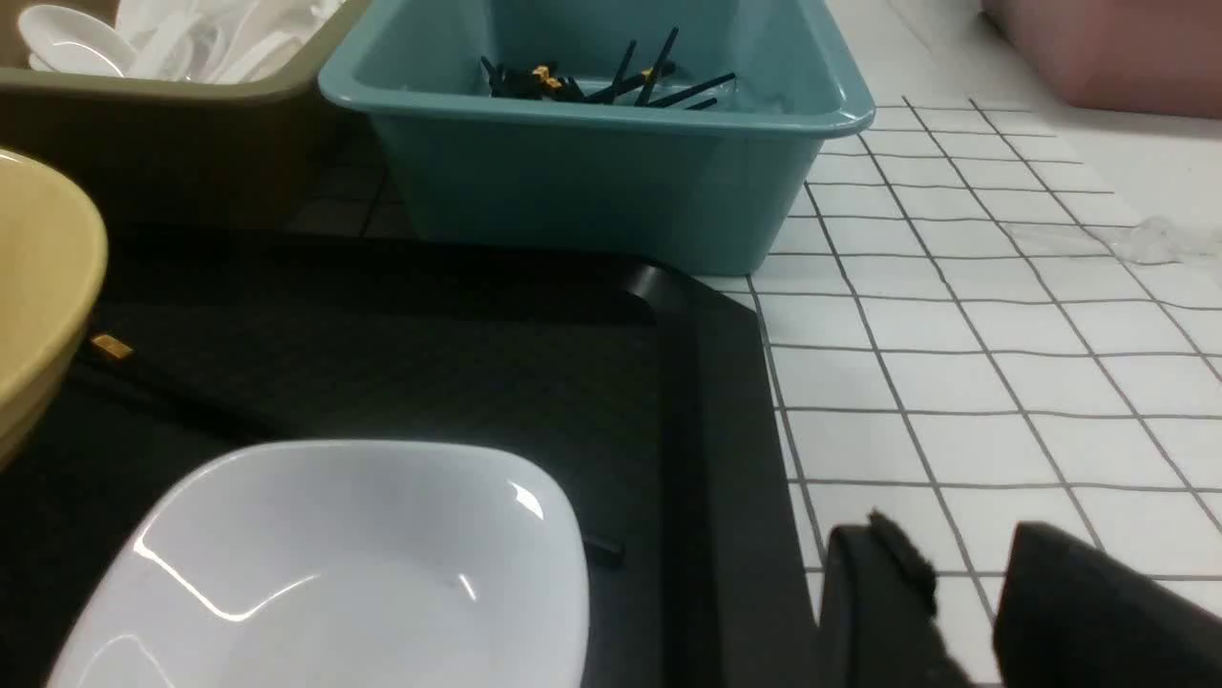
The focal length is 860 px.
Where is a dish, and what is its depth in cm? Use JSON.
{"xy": [358, 562], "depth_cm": 27.7}
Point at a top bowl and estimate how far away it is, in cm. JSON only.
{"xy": [52, 232], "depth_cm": 26.3}
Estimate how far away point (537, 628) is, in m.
0.243
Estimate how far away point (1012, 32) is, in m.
0.727
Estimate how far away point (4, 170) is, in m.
0.274
